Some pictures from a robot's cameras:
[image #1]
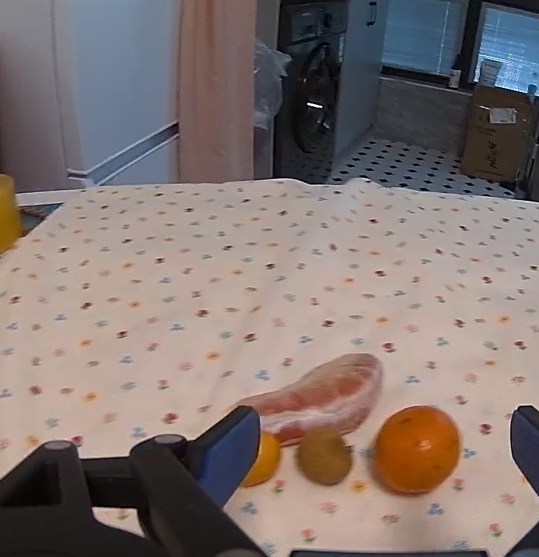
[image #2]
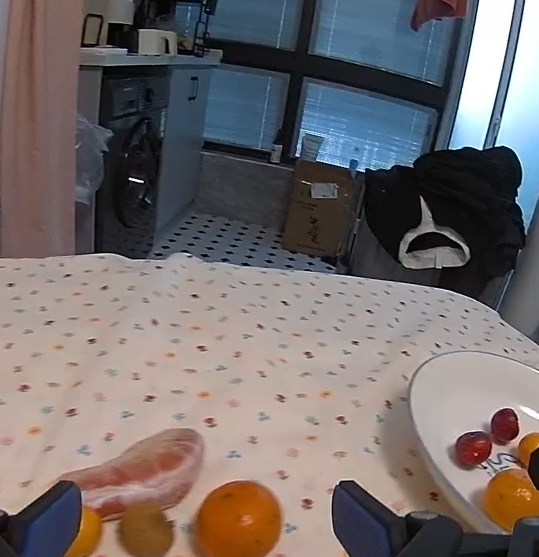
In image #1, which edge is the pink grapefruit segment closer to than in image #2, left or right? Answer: Right
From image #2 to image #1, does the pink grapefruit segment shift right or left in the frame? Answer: Right
